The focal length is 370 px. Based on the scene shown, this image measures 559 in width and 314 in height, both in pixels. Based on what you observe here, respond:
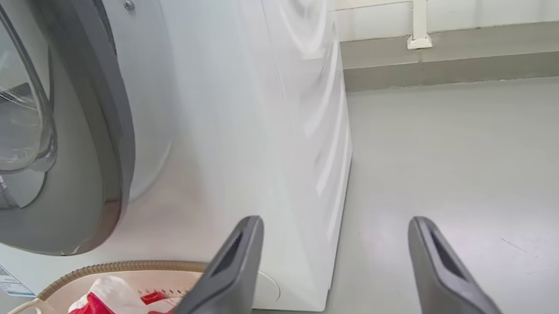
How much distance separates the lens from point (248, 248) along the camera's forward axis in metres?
0.092

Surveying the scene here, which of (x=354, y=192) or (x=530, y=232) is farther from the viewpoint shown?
(x=354, y=192)

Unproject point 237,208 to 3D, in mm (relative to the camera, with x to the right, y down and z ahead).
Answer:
(-48, 60, 424)

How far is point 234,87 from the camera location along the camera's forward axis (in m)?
0.335

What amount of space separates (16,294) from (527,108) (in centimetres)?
119.3

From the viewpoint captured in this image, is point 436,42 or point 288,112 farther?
point 436,42

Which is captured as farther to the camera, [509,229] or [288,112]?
[509,229]

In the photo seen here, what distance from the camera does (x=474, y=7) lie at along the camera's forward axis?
3.952ft

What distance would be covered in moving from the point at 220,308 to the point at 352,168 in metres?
0.788

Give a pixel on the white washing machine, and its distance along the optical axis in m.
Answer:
[249,87], 0.331 m

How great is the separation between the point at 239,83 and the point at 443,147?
65.4cm

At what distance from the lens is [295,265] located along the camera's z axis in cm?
46.3

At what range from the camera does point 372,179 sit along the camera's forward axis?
0.795 m

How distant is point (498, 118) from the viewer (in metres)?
0.879

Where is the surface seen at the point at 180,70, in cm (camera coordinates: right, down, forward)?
(-8.5, -7.4, 34.0)

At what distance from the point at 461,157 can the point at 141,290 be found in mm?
685

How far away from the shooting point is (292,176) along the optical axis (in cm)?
40.4

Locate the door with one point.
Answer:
(91, 124)

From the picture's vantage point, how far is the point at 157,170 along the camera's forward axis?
42.0 cm
